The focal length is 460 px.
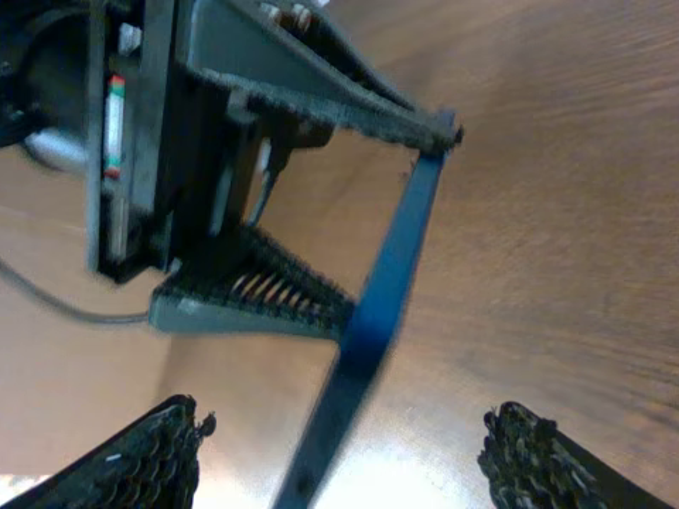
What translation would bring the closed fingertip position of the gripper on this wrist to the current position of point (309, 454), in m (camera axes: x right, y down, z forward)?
(-0.007, 0.001, -0.014)

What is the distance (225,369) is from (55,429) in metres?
0.353

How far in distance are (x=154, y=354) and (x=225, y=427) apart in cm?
30.4

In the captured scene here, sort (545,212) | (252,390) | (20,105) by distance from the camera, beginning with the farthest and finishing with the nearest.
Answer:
1. (252,390)
2. (545,212)
3. (20,105)

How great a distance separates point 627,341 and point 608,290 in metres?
0.029

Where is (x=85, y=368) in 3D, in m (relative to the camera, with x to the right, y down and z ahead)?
(-0.416, 0.187, 0.758)

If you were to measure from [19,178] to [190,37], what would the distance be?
0.720m

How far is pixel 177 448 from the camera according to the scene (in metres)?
0.087

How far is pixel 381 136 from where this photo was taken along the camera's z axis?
0.433 feet

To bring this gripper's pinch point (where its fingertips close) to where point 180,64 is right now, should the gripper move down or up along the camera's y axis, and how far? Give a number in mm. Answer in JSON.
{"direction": "up", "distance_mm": 87}

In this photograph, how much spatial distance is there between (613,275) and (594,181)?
0.192 ft

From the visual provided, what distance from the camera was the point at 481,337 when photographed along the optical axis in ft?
0.988

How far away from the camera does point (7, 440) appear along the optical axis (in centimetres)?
71.1

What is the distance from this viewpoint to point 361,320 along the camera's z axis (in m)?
0.073

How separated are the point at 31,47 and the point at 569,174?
27.6 cm

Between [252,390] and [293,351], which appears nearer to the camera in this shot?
[293,351]

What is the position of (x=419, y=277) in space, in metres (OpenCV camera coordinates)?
(0.064, 0.018, 0.364)

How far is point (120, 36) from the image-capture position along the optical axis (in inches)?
4.92

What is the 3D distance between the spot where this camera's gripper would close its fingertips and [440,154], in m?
0.081

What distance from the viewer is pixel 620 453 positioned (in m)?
0.219

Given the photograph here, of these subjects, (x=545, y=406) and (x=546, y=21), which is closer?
(x=545, y=406)

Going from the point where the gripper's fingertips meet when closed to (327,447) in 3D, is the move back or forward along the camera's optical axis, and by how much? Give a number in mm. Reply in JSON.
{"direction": "back", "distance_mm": 17}

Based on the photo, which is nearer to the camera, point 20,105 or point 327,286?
point 20,105

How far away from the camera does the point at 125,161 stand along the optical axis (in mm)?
141

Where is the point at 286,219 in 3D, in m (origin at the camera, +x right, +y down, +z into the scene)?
(-0.068, -0.045, 0.593)

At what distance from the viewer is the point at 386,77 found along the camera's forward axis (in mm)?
486

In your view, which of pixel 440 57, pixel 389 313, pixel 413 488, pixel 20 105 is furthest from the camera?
pixel 440 57
